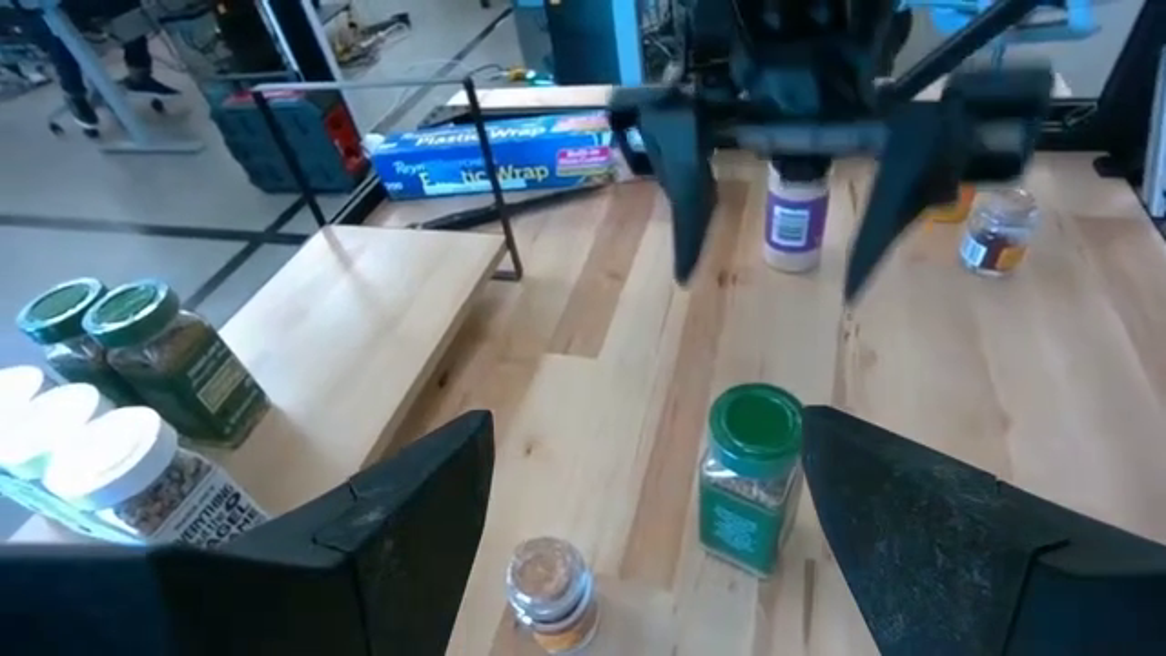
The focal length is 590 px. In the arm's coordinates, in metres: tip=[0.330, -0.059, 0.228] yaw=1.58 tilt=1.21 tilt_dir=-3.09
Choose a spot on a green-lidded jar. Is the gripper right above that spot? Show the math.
Green-lidded jar: at (751, 472)
Spot straight below the gripper: below the image
Offset right in the image ≈ 0.045 m
Offset up in the image ≈ 0.084 m
Image right, in the arm's axes = (cos(yaw), sin(yaw)) = (cos(1.58), sin(1.58)) = (-0.009, 1.000)
Image up, in the arm's axes = (-sin(yaw), cos(yaw)) = (-1.000, -0.009)
Move = offset right · image right + offset up · image up = 0.045 · (-0.009, 1.000) + 0.084 · (-1.000, -0.009) = (-0.084, 0.044) m
Goal = tip + move = (0.330, -0.059) + (-0.084, 0.044) = (0.246, -0.015) m
Distance to move = √((-0.084)² + 0.044²) = 0.095 m
Lined up (within 0.02 m)? 0.095 ≥ 0.02, so no
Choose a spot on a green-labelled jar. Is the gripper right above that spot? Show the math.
Green-labelled jar: at (55, 310)
Spot straight below the gripper: below the image
Offset right in the image ≈ -0.321 m
Offset up in the image ≈ 0.185 m
Image right, in the arm's axes = (cos(yaw), sin(yaw)) = (cos(1.58), sin(1.58)) = (-0.009, 1.000)
Image up, in the arm's axes = (-sin(yaw), cos(yaw)) = (-1.000, -0.009)
Move = offset right · image right + offset up · image up = -0.321 · (-0.009, 1.000) + 0.185 · (-1.000, -0.009) = (-0.182, -0.323) m
Goal = tip + move = (0.330, -0.059) + (-0.182, -0.323) = (0.148, -0.382) m
Distance to move = √((-0.182)² + (-0.323)²) = 0.371 m
Lined up (within 0.02 m)? 0.371 ≥ 0.02, so no
